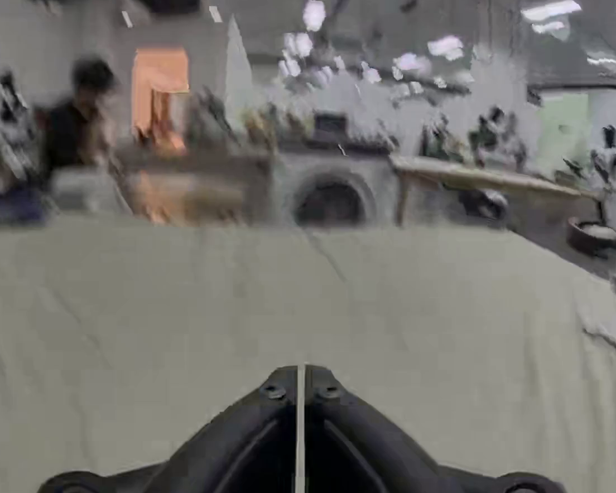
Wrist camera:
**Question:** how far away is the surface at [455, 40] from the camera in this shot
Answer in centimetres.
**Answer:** 620cm.

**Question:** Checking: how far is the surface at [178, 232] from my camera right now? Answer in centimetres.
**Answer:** 83cm.

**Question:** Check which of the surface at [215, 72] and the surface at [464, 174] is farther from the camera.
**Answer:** The surface at [215, 72].

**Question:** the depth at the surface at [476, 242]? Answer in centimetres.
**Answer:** 97cm.

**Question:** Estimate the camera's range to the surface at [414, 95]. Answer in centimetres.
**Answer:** 745cm.

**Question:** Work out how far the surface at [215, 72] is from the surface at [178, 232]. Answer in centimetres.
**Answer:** 589cm.

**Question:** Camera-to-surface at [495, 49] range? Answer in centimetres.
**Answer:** 510cm.

